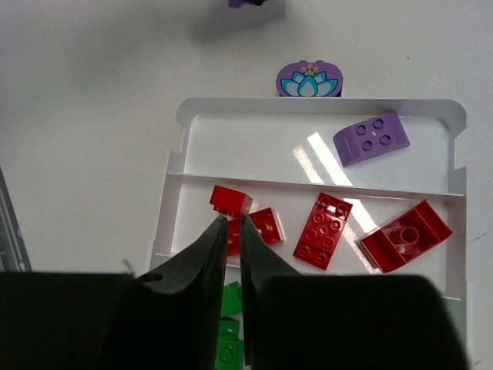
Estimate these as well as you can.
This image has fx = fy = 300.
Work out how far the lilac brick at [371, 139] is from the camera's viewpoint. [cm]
27.2
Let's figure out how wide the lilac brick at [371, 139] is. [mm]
35
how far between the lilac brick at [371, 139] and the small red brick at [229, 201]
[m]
0.141
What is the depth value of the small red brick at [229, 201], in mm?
280
